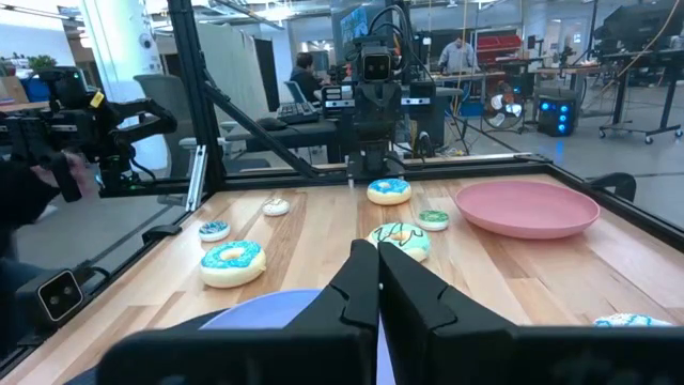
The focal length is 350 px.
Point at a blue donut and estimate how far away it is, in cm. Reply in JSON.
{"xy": [212, 261], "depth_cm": 42.6}
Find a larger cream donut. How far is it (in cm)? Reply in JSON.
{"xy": [388, 191], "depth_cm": 62.5}
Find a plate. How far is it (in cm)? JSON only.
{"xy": [528, 210], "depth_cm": 54.8}
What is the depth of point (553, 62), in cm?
376.6
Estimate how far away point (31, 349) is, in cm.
33.9
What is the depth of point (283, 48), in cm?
371.7
